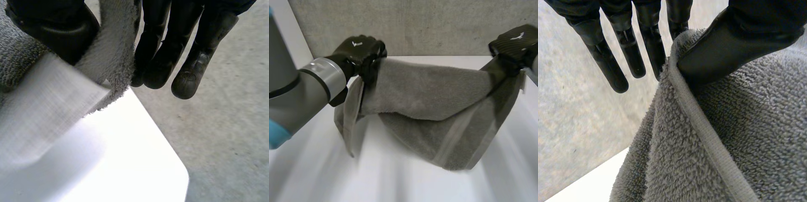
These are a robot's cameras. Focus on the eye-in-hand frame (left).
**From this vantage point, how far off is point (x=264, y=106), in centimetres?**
56.0 cm.

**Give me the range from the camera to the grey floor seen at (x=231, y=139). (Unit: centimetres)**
62.6 cm.

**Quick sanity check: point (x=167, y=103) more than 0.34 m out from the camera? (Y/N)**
Y.

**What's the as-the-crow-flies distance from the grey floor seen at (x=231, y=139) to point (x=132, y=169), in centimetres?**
40.8 cm.

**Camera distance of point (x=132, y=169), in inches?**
18.6 in.

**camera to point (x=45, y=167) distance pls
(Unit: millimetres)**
312 mm.

